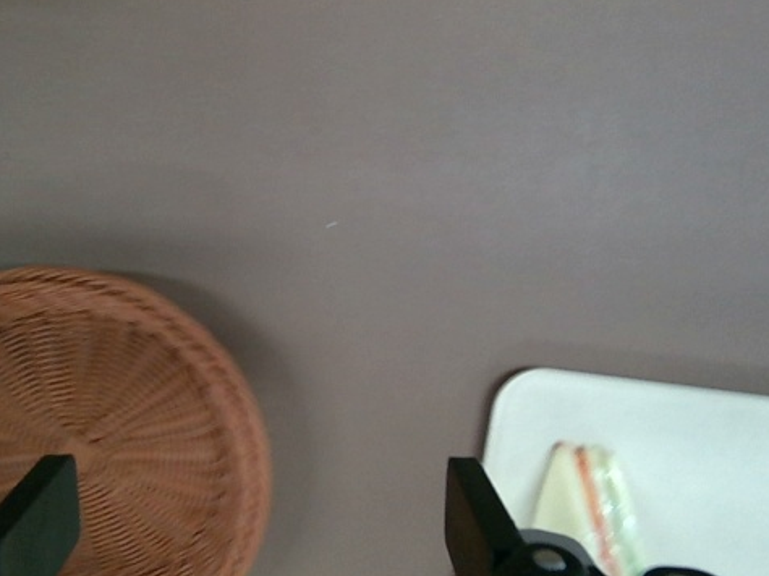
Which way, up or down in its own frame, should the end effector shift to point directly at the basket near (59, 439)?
down

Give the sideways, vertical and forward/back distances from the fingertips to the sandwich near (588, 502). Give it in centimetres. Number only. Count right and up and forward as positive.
22.6, -18.3, 29.0

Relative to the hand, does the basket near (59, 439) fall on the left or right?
left

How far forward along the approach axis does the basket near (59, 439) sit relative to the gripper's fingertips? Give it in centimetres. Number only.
29.2

